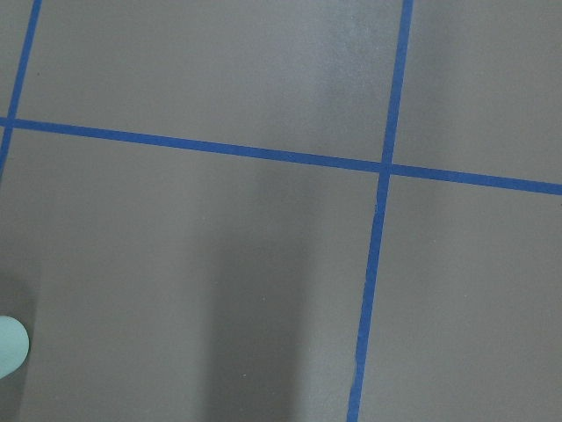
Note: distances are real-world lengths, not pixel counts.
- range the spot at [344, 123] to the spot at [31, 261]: 0.36 metres.
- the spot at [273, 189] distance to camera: 0.41 metres.
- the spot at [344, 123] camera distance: 0.41 metres.
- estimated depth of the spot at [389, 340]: 0.38 metres.
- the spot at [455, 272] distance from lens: 0.38 metres.
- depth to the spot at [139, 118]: 0.43 metres.
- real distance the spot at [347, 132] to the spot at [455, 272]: 0.17 metres.
